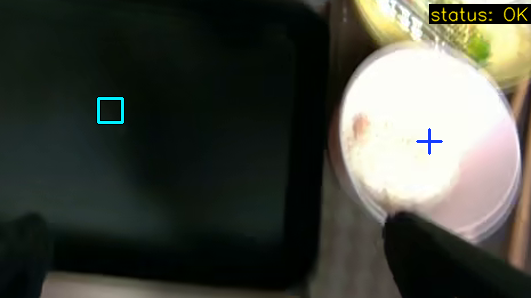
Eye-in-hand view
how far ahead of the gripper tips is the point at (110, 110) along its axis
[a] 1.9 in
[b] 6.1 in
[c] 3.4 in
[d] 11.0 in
[b]

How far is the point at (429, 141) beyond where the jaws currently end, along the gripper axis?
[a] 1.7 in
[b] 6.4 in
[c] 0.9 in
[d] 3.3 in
[b]

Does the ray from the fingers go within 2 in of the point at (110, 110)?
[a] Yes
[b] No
[b]

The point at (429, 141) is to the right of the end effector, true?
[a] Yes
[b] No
[a]

